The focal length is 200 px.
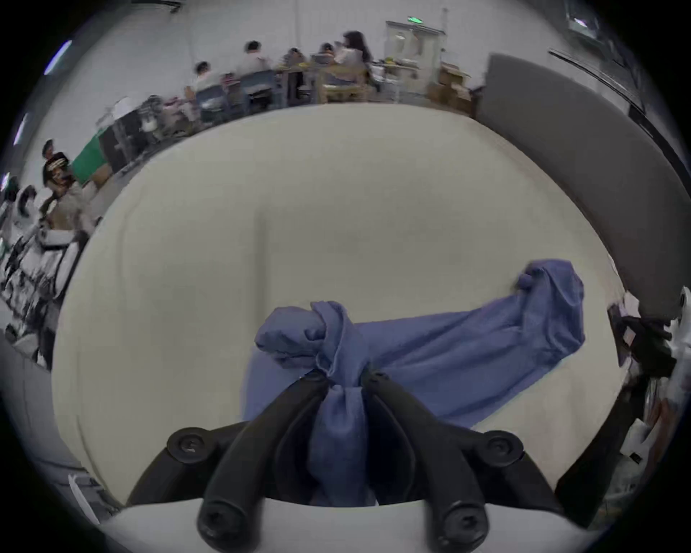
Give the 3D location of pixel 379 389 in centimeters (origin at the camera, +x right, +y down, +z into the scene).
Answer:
(1.9, 6.2, 10.2)

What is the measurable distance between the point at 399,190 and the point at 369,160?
0.459 feet

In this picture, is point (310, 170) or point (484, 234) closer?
point (484, 234)

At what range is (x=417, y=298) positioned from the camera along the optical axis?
9.60 inches

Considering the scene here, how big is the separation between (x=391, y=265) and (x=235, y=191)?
0.362m

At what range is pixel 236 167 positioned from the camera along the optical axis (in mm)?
441

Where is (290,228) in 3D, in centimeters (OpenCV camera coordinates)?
(-8.6, -7.7, 30.9)

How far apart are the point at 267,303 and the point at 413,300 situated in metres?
0.181

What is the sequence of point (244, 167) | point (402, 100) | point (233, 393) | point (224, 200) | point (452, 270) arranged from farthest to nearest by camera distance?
point (402, 100)
point (244, 167)
point (224, 200)
point (452, 270)
point (233, 393)

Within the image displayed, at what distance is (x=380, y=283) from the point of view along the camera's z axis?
0.840ft

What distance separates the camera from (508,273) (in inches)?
10.32

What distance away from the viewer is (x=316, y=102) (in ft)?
7.023

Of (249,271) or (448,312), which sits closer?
(448,312)

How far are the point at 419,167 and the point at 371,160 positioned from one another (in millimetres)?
115

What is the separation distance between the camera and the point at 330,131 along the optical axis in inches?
21.54

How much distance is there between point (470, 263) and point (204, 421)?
1.354 feet

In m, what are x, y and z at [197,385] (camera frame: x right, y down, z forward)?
(-0.178, 0.130, 0.181)

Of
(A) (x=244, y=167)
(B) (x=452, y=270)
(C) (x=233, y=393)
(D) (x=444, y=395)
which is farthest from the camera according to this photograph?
(A) (x=244, y=167)

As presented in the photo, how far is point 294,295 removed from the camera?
9.76 inches

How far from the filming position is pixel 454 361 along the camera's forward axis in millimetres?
159

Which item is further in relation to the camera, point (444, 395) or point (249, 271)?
point (249, 271)

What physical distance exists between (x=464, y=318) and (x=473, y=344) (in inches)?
1.19

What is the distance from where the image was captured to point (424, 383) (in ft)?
0.500
